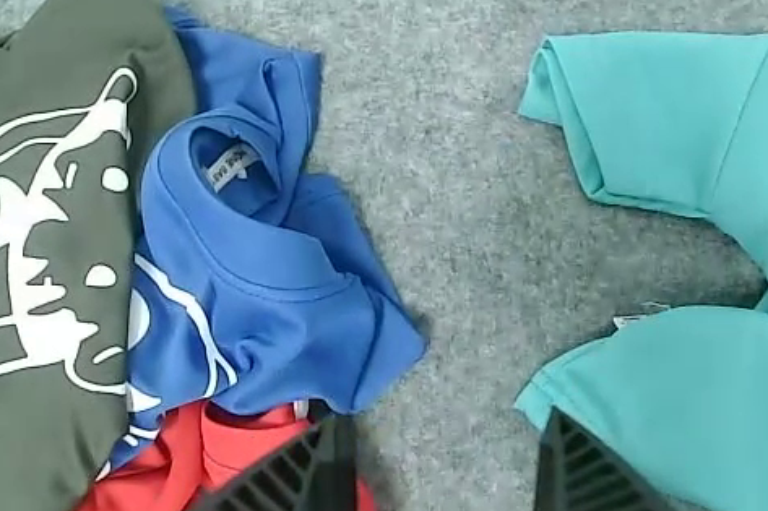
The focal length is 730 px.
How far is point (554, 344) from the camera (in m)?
0.303
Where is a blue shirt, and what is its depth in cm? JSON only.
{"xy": [267, 307], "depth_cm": 25.5}
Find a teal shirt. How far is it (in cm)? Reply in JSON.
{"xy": [762, 137], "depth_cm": 27.0}
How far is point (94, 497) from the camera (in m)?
0.268
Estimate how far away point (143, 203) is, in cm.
28.2
